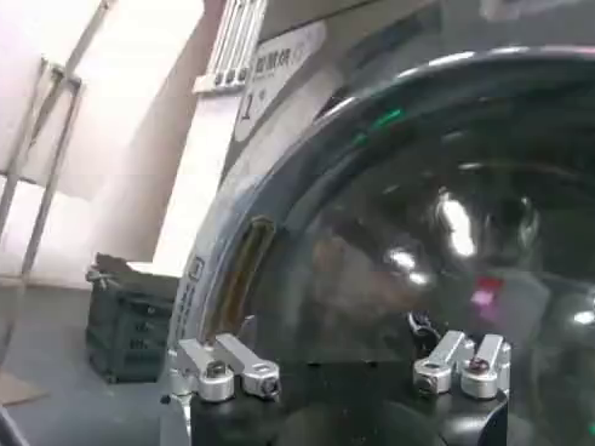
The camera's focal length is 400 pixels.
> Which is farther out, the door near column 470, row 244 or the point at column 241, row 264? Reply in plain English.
Out of the door near column 470, row 244 and the point at column 241, row 264, the one further from the camera is the point at column 241, row 264.
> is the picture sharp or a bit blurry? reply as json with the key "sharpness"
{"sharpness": "a bit blurry"}
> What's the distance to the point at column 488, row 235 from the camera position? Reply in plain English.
From the look of it, the point at column 488, row 235 is 283 millimeters from the camera.
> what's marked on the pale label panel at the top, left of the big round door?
it has dark chinese characters with a number 1 below them.
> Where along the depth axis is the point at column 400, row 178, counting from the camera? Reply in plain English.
The camera's distance to the point at column 400, row 178 comes out to 302 millimeters.
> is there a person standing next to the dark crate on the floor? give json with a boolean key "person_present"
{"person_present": false}
